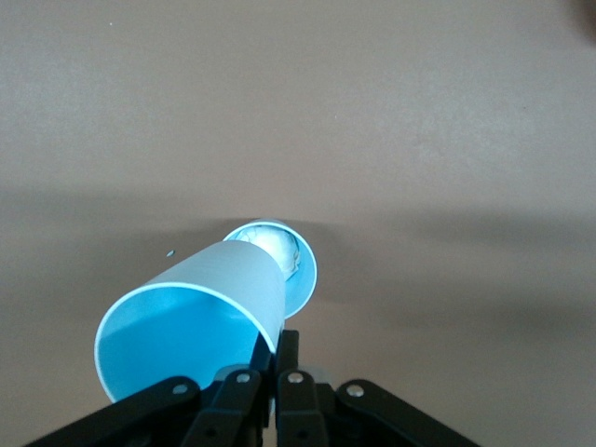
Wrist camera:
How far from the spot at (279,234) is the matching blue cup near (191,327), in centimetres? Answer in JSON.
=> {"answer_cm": 14.1}
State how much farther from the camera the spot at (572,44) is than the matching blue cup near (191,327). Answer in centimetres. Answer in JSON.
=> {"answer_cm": 11.6}
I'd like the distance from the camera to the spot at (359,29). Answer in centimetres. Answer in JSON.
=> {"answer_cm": 30.8}
